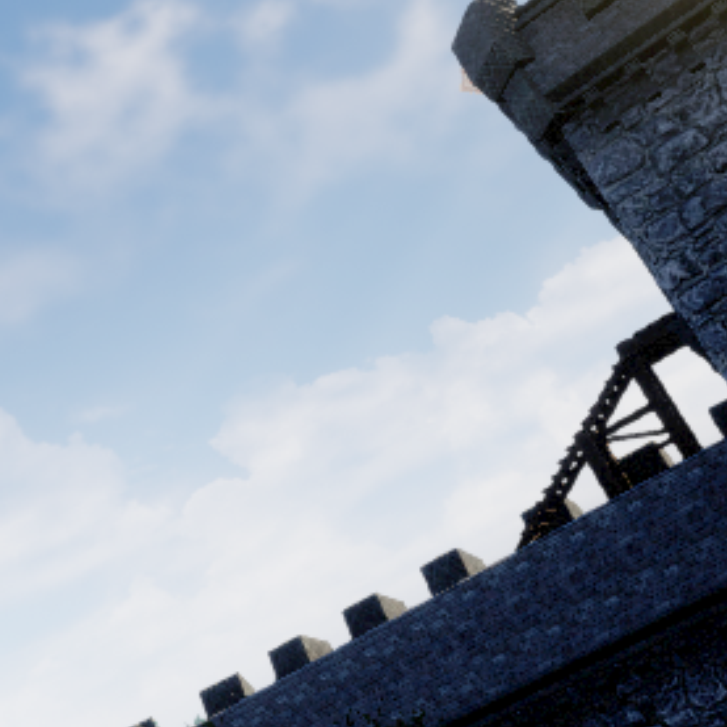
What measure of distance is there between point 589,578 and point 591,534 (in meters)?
0.96

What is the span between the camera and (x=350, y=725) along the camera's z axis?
21904mm

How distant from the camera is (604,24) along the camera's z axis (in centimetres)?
1642

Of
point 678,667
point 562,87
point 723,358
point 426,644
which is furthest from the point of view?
point 426,644

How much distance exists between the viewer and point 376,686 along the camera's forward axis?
21.6 m

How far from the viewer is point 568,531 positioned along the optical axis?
64.6 ft

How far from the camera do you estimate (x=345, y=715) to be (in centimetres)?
2199

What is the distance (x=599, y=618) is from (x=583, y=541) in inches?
63.4

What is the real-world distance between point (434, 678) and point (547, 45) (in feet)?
48.5

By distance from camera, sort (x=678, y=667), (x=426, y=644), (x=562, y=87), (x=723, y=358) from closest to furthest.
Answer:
1. (x=723, y=358)
2. (x=562, y=87)
3. (x=678, y=667)
4. (x=426, y=644)

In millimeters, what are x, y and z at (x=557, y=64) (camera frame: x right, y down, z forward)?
(4125, -6357, 16831)

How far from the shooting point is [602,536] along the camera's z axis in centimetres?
1931

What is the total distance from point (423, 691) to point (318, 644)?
7.83 m

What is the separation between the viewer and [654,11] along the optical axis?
15.9 m

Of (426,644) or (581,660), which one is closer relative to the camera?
(581,660)

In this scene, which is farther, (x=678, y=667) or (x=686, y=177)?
(x=678, y=667)

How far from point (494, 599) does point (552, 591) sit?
141 cm

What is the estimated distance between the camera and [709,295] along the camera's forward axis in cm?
1561

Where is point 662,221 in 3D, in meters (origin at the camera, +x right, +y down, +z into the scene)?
(5.95, -2.86, 16.10)

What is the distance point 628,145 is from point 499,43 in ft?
11.4

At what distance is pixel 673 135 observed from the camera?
52.8 feet

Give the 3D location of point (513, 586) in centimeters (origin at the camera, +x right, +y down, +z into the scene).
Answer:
(354, 501, 2021)

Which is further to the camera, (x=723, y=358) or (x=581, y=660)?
(x=581, y=660)
